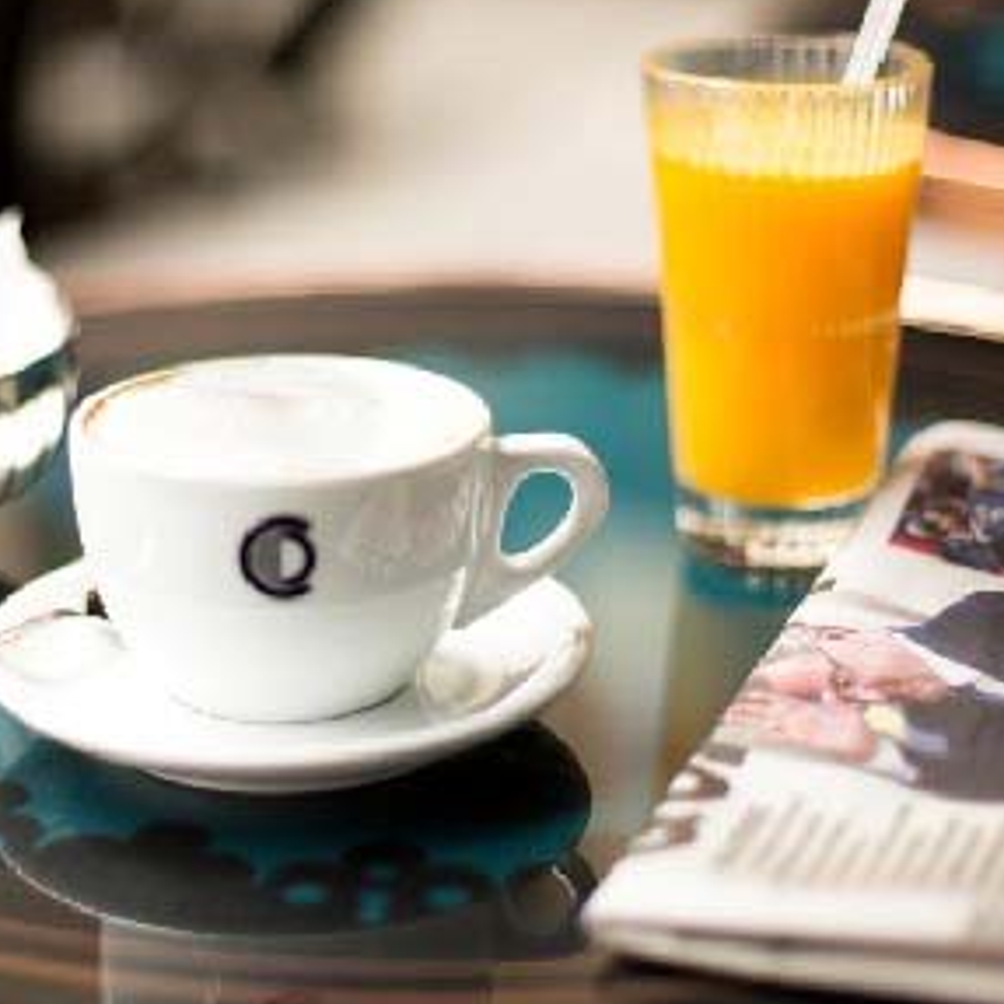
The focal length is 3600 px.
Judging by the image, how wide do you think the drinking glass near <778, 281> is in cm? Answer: 6.7 centimetres.
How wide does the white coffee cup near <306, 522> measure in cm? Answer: 8.9 centimetres.
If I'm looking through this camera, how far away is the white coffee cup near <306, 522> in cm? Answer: 86.5 centimetres.
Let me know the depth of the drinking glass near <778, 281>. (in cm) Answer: 103.2 centimetres.
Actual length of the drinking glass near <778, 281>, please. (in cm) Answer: 15.1 centimetres.
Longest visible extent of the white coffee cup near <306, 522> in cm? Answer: 12.9 centimetres.
